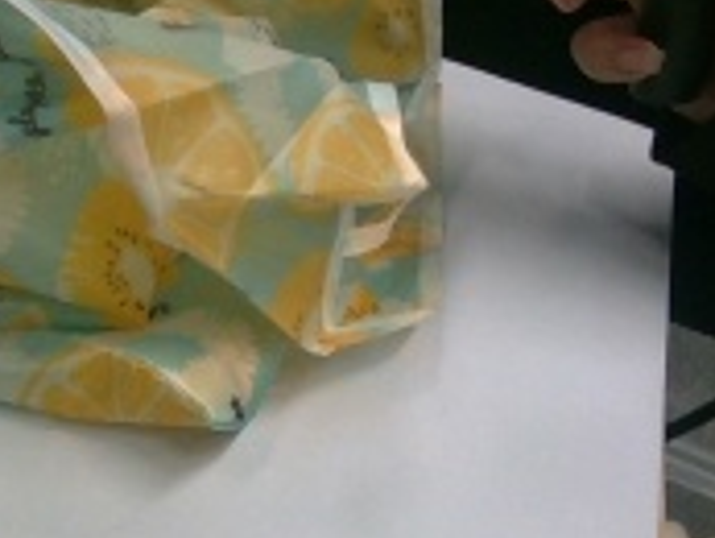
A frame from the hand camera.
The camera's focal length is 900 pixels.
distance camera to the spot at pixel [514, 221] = 361 mm
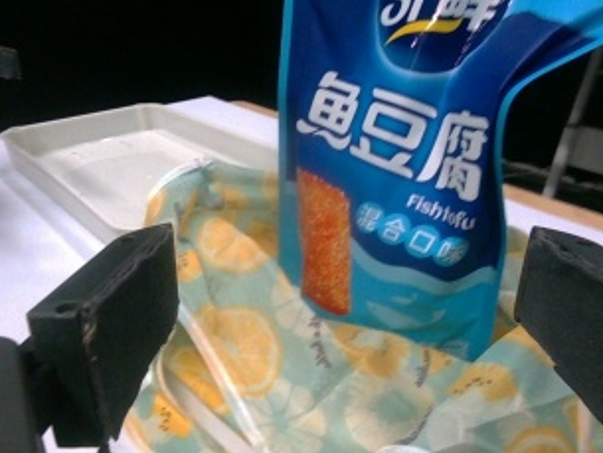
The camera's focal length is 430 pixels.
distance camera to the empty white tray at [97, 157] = 537 mm
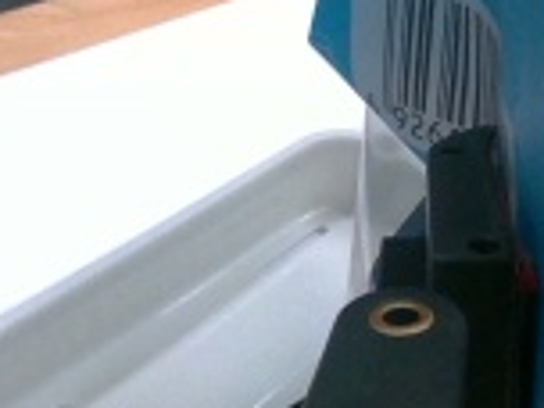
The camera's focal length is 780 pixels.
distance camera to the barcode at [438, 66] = 124 mm
